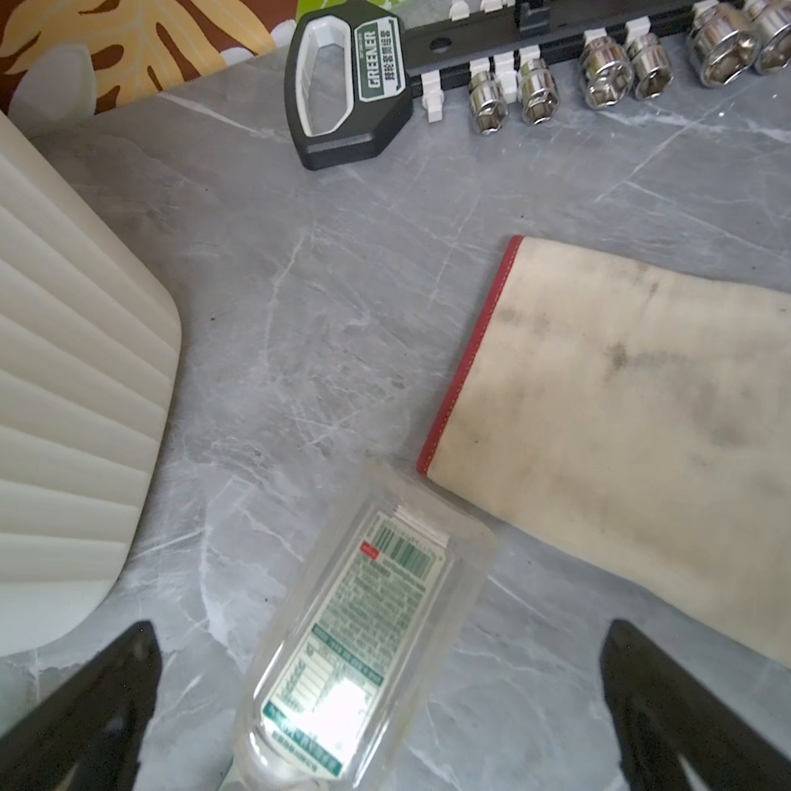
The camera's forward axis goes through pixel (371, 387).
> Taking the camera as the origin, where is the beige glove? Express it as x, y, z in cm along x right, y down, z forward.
(13.6, 1.2, 18.4)
